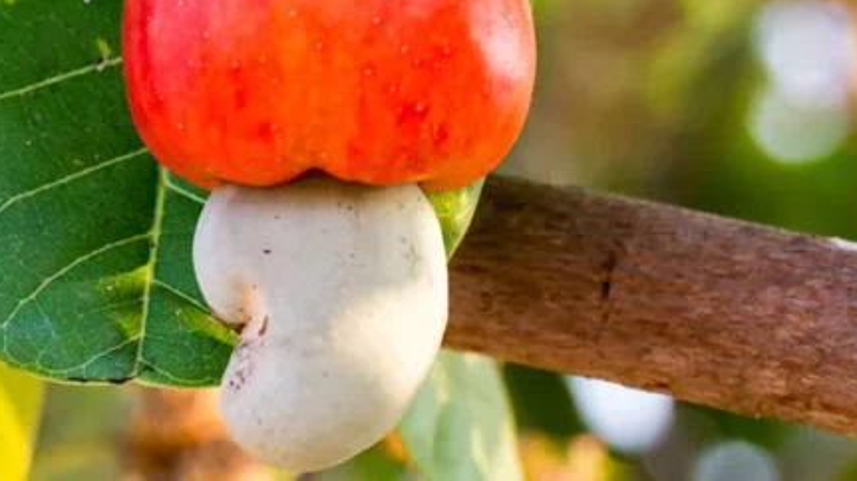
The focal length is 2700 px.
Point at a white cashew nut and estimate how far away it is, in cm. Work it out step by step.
Pixel: (323, 313)
Opposite edges: (315, 470), (329, 177)
Apparent size = √((329 − 315)² + (470 − 177)²) = 293 px
Actual size ≈ 3.5 cm
Depth = focal length × actual size / apparent size = 2700 × 3.5 / 293 = 32.3 cm
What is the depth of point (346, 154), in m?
0.319
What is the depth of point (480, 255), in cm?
41.4
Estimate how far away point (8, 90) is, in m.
0.399
